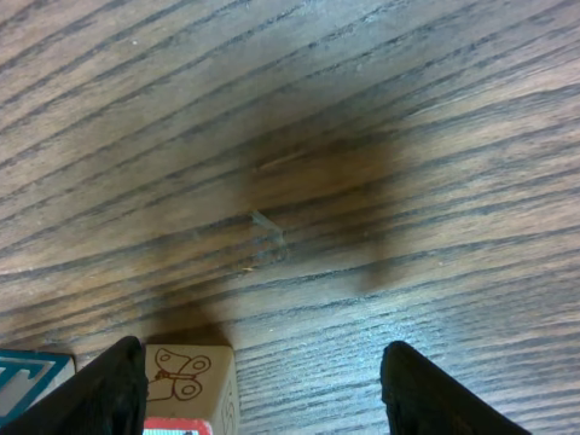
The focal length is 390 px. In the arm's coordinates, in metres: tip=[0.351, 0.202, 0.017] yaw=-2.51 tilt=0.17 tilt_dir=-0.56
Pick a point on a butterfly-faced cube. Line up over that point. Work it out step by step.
Butterfly-faced cube: pixel (185, 372)
Going straight down, the gripper lands at: (278, 310)
Gap right in the picture: about -0.026 m
Gap up in the picture: about -0.015 m
Picture right, in the arm's axes = (cos(yaw), sin(yaw)) = (cos(-2.51), sin(-2.51)) = (-0.807, -0.590)
Picture up, in the arm's axes = (-sin(yaw), cos(yaw)) = (0.590, -0.807)
Move = gap right * picture right + gap up * picture up = -0.026 * (-0.807, -0.590) + (-0.015) * (0.590, -0.807) = (0.012, 0.027) m
Goal = tip + move = (0.351, 0.202) + (0.012, 0.027) = (0.363, 0.229) m
Distance to move = sqrt(0.012^2 + 0.027^2) = 0.030 m
Lined up before moving (within 0.02 m)? 0.030 >= 0.02, so no
